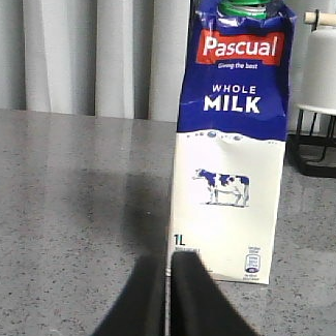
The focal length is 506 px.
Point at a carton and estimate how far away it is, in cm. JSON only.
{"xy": [231, 132], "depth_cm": 32.7}
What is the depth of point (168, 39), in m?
0.733
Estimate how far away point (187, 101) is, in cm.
32.0
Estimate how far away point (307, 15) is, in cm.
58.4
